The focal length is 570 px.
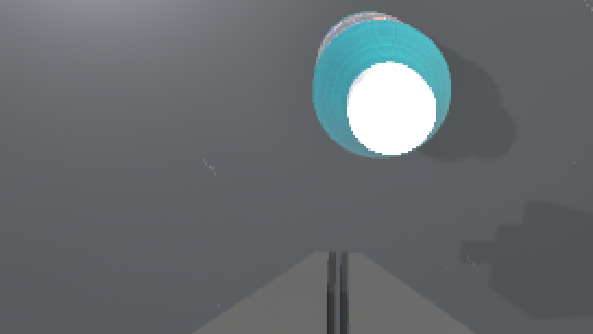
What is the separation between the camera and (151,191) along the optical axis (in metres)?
0.339

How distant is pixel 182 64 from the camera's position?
314 mm

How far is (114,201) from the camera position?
34.3cm

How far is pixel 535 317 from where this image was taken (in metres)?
0.352

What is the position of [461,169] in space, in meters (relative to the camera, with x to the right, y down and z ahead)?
(0.096, 0.001, 0.323)

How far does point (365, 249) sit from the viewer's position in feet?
1.124

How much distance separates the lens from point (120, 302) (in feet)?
1.200

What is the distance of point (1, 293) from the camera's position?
0.372m

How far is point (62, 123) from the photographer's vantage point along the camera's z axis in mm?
329

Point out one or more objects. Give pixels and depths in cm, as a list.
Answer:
- bottle (384, 92): 18.6 cm
